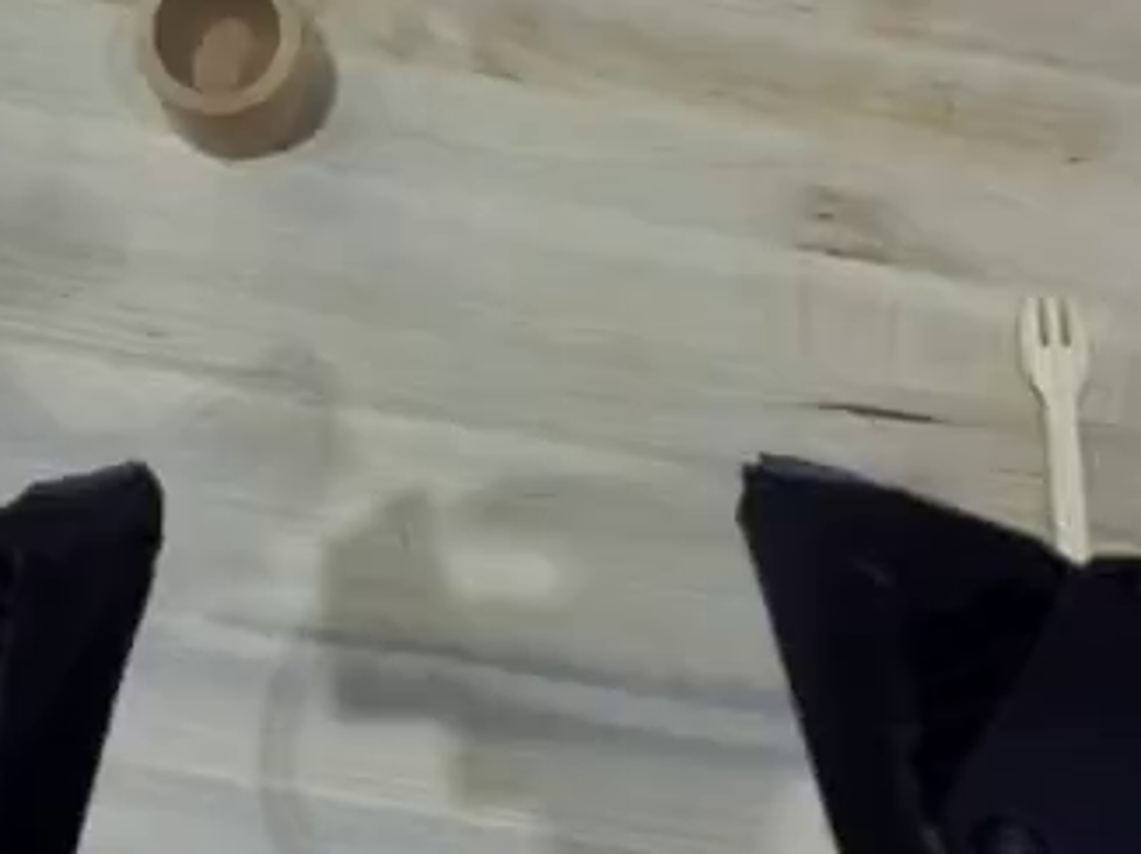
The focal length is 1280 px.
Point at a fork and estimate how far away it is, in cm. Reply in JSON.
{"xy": [1051, 334], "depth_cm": 49.7}
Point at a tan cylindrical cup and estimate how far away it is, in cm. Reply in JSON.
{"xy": [236, 68], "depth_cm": 46.9}
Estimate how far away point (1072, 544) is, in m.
0.490
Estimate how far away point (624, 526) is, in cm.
48.6
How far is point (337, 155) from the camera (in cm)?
49.4
